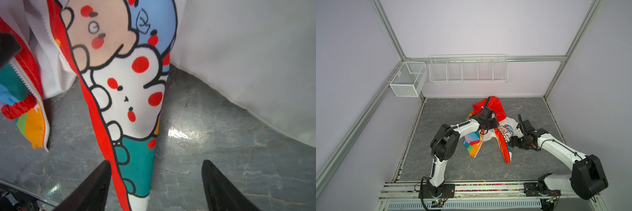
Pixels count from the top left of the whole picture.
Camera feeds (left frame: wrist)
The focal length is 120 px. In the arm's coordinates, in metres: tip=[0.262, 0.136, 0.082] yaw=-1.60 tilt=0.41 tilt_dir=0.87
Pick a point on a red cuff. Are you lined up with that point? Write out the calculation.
Red cuff: at (18, 108)
Going straight down, the gripper lands at: (172, 125)
Error right in the image ≈ -0.257 m
Error up in the image ≈ 0.007 m
Image right, in the arm's axes = (cos(yaw), sin(yaw)) = (cos(-1.60), sin(-1.60)) = (-0.029, -1.000)
Image up, in the arm's axes = (-sin(yaw), cos(yaw)) = (1.000, -0.029)
Move = error right × image right + error up × image up = -0.257 × (-0.029, -1.000) + 0.007 × (1.000, -0.029) = (0.014, 0.257) m
New position = tip + move = (0.262, 0.136) + (0.014, 0.257) = (0.276, 0.393) m
Distance to move = √(0.014² + 0.257²) = 0.257 m
Lined up (within 0.02 m)? 0.257 ≥ 0.02, so no
